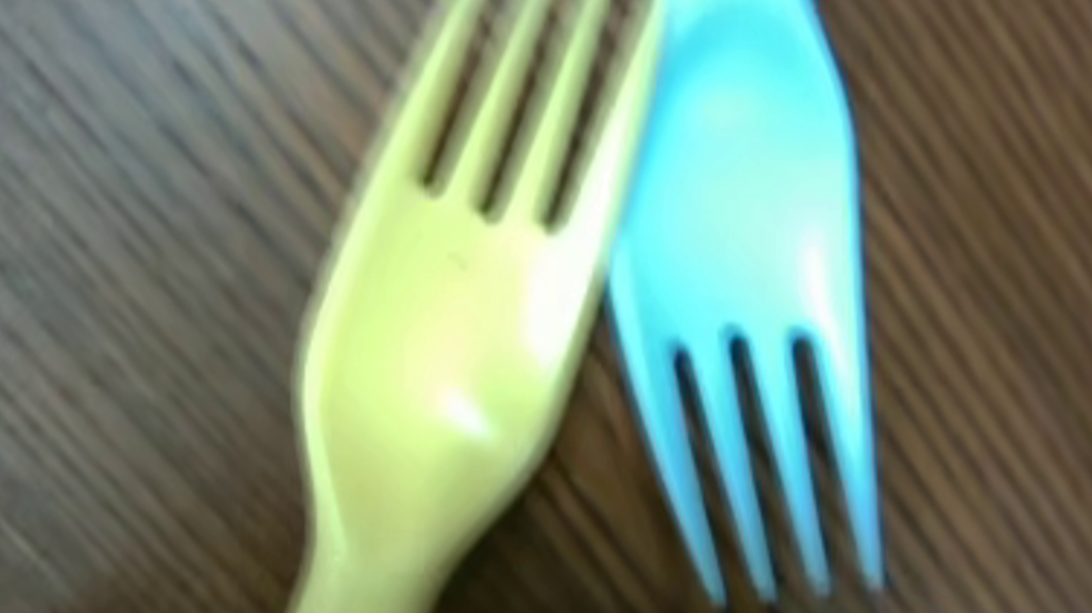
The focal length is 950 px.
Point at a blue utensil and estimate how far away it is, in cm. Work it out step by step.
Location: (736, 262)
Endpoints: (626, 220), (858, 205)
Span in pixels = √((858 - 626)² + (220 - 205)²) = 232 px
Real span ≈ 2.3 cm
Distance from the camera = focal length · real span / span in pixels = 950 · 2.3 / 232 = 9.4 cm
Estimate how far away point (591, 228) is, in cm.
9.2
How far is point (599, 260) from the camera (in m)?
0.09
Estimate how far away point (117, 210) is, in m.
0.10
